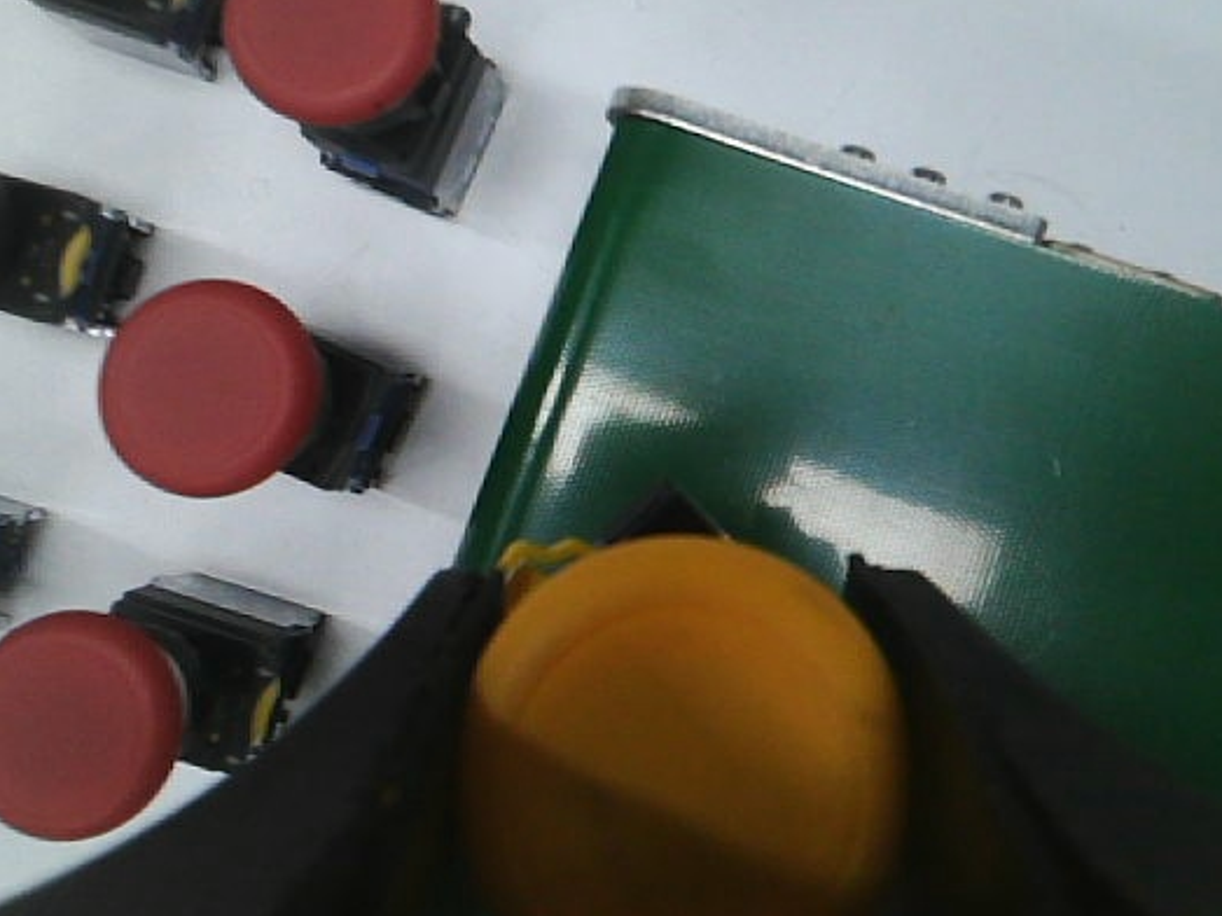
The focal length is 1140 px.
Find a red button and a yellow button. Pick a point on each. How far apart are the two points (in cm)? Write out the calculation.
Red button: pixel (332, 8), depth: about 20.4 cm
Yellow button: pixel (685, 762), depth: about 9.7 cm
Offset in the image plane: about 11.6 cm
Depth offset = 20.4 - 9.7 = 10.7 cm
Straight-line distance = sqrt(offset in the image plane^2 + depth offset^2) = sqrt(11.6^2 + 10.7^2) = 15.8 cm
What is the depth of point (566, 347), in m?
0.205
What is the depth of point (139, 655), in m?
0.197
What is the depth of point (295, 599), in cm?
27.1
